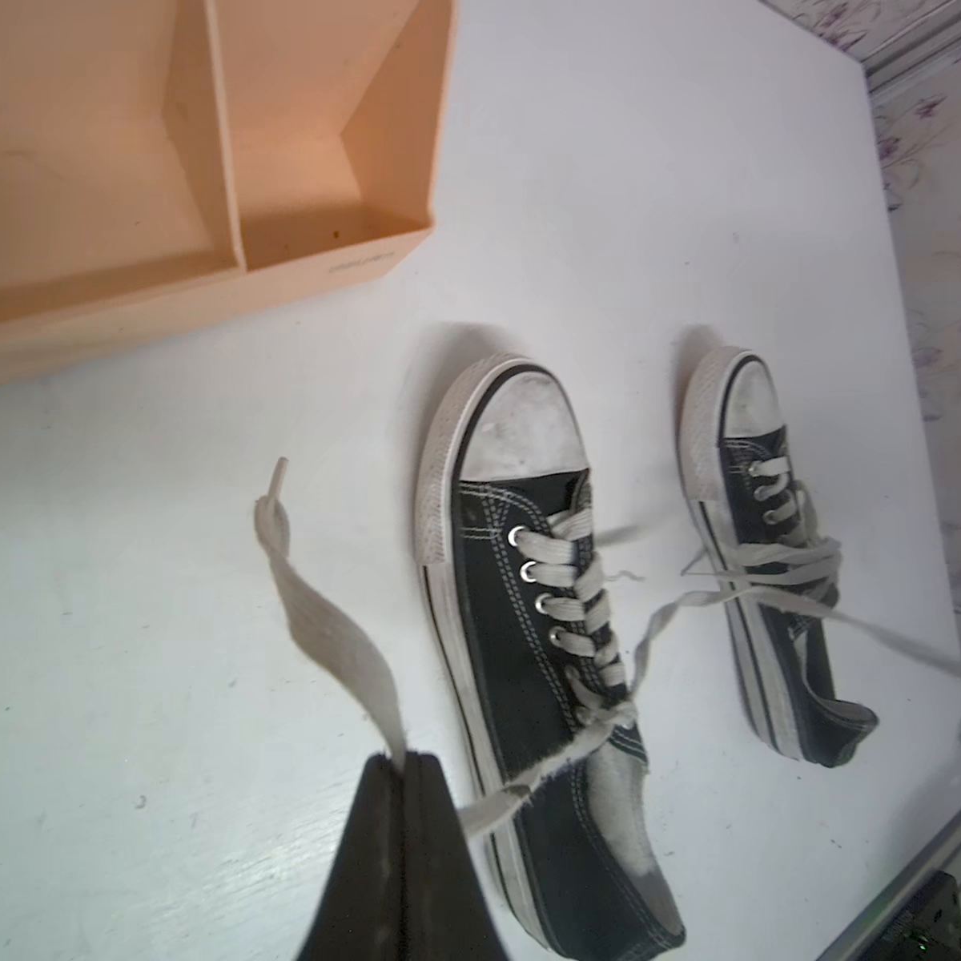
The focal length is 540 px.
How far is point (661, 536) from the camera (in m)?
0.335
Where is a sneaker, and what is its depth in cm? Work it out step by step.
Location: (512, 575)
Opposite edges: (452, 682), (617, 648)
Size in the image = √((617 - 452)² + (682 - 648)²) = 168 px
Real size ≈ 7.2 cm
Distance from the camera = focal length × real size / size in the image = 540 × 7.2 / 168 = 23.1 cm
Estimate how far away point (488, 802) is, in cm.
24.2
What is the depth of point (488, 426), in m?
0.234
